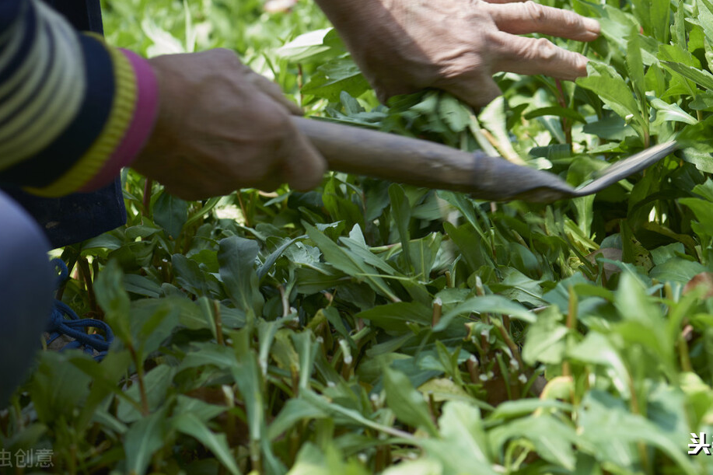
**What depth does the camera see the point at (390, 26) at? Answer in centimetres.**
108.6 centimetres.

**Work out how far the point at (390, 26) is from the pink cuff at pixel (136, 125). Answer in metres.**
0.299 metres.

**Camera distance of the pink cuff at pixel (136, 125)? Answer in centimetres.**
85.3 centimetres.

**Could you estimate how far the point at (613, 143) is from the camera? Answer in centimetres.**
112.9 centimetres.

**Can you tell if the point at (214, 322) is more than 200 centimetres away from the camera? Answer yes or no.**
No.

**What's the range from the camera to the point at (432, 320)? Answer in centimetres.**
97.5 centimetres.

